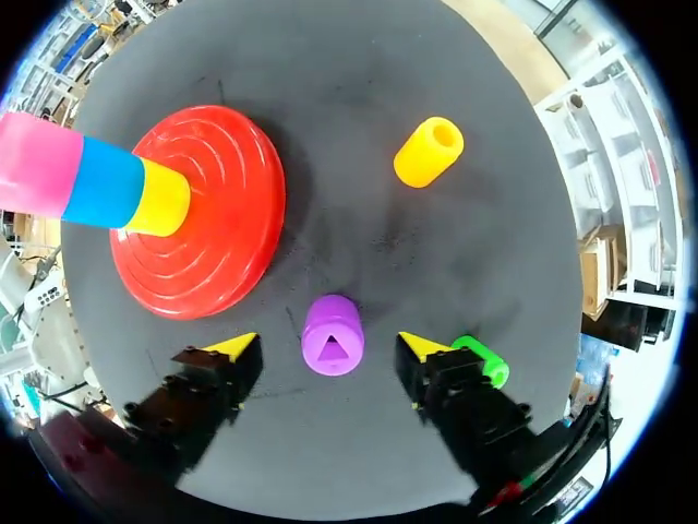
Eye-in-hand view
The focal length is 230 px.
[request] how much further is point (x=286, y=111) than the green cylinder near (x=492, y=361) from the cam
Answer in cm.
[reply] 4
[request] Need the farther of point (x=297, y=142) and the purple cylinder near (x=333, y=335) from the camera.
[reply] point (x=297, y=142)
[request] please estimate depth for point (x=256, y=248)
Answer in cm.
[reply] 13
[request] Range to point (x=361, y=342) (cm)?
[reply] 11
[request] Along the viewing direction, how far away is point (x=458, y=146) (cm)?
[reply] 10
